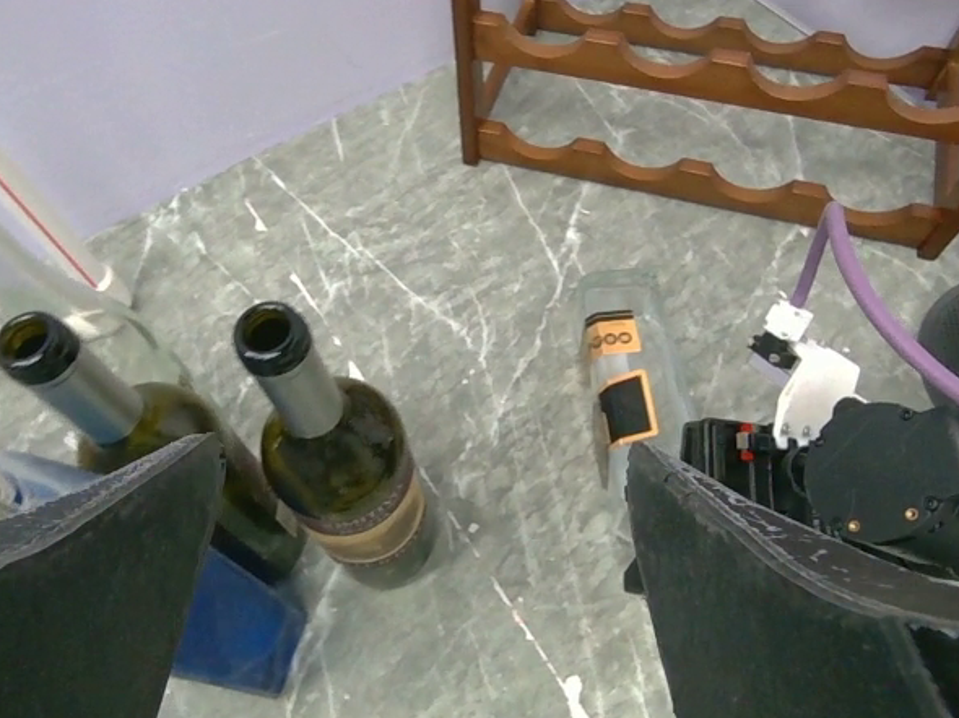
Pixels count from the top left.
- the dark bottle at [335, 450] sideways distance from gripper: left: 4.9 centimetres
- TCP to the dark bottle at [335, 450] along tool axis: 9.9 centimetres
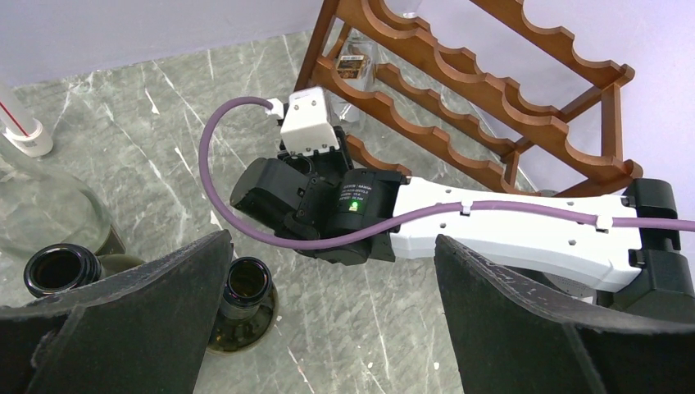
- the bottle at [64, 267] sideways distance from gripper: left: 13.6 centimetres
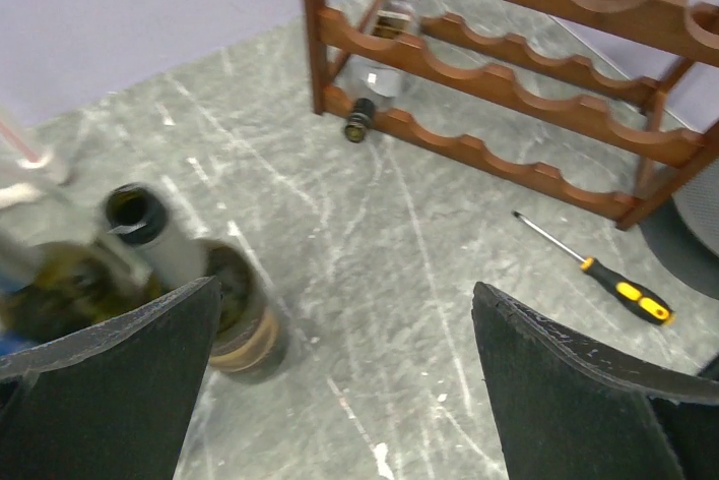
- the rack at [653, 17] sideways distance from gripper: right: 22.7 centimetres
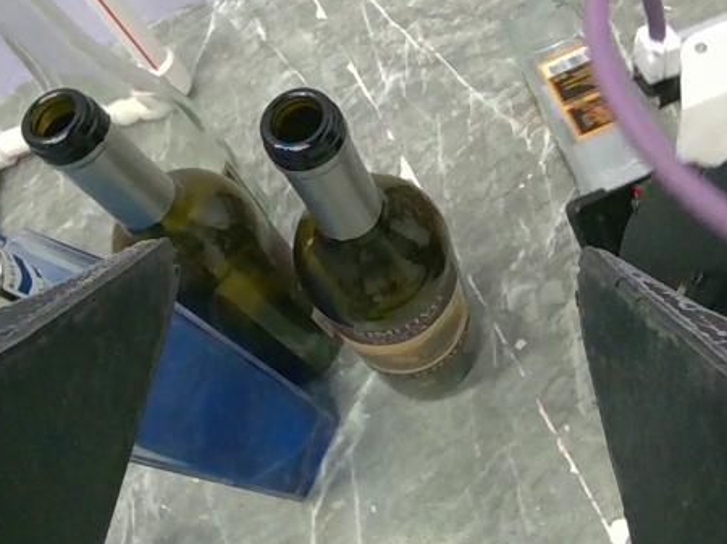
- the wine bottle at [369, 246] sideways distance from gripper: left: 1.0 centimetres
